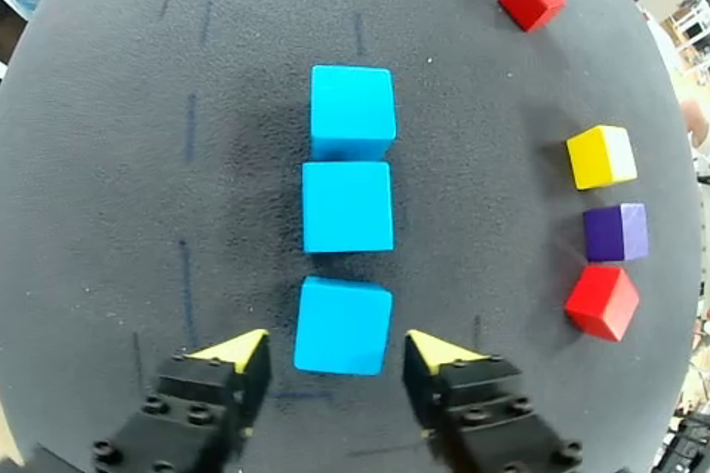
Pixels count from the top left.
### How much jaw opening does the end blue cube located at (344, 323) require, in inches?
1.2 inches

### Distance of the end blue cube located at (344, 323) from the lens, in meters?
0.099 meters

